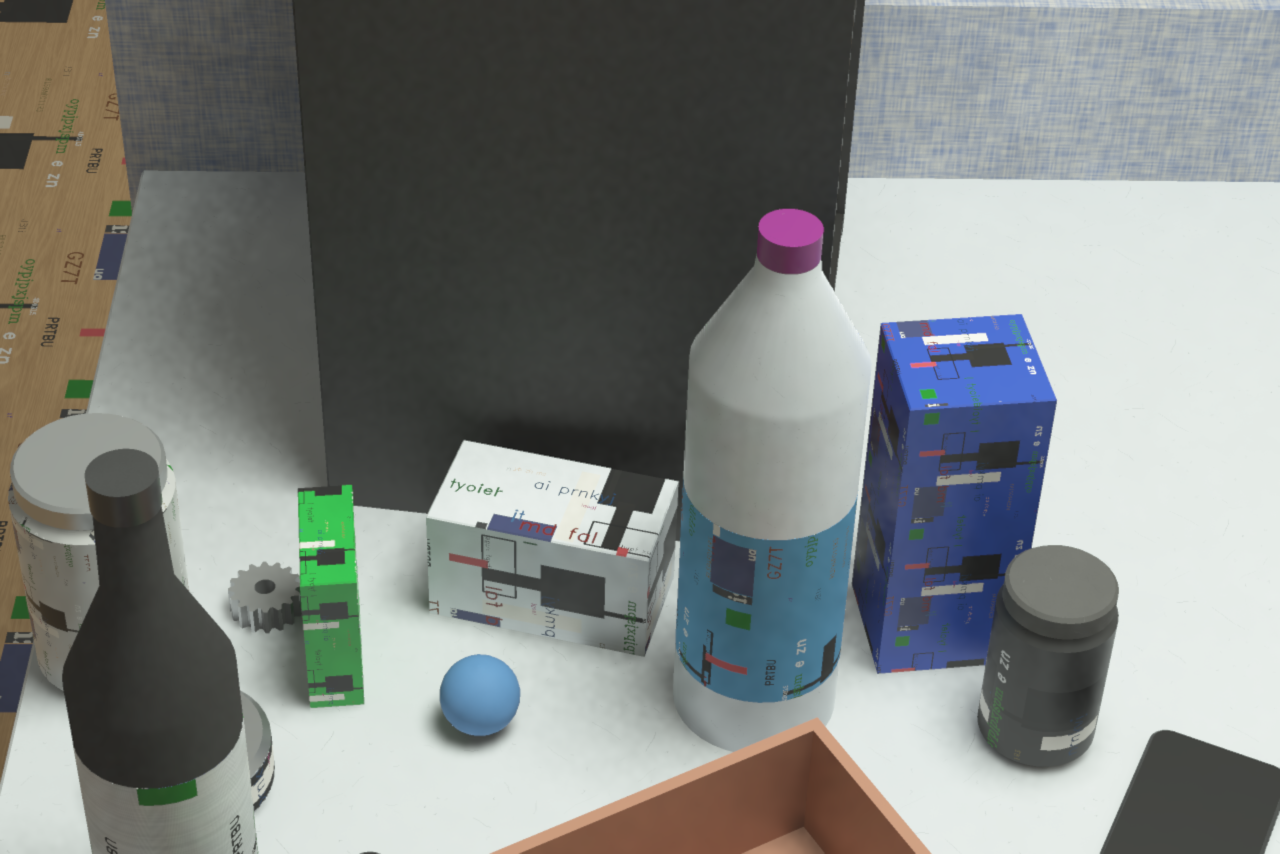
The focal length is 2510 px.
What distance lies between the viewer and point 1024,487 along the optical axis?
1.297 metres

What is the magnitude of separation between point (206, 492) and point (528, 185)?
12.08 inches

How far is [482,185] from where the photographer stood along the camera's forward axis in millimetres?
1308

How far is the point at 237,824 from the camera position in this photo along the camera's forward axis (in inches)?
45.12

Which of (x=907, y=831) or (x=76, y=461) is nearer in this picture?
(x=907, y=831)

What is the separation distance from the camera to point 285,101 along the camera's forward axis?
1689 millimetres

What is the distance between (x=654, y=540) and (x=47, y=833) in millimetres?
348

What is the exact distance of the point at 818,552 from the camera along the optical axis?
1.241 meters

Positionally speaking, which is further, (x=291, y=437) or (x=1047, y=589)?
(x=291, y=437)

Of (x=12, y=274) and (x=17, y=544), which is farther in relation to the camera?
(x=12, y=274)

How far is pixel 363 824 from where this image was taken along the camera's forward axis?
4.212 ft

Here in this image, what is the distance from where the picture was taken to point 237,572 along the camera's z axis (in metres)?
1.400

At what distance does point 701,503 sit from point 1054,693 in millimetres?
212

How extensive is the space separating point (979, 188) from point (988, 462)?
48.9 centimetres

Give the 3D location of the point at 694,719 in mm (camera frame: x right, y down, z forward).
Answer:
(29, 155, 1332)

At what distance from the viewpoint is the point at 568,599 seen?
136.6 cm

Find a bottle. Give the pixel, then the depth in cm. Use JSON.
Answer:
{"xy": [769, 495], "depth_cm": 120.8}

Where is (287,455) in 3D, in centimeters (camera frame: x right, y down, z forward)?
(-21.1, 1.7, 150.1)

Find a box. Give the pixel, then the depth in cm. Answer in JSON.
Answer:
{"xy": [552, 547], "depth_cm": 134.4}
